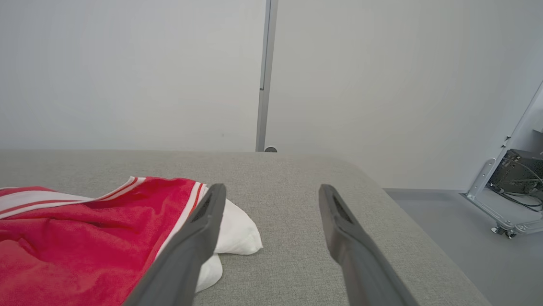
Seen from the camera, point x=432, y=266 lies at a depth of 27.8 cm.
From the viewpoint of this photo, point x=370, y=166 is 82.1 cm away.
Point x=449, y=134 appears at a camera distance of 78.7 cm.
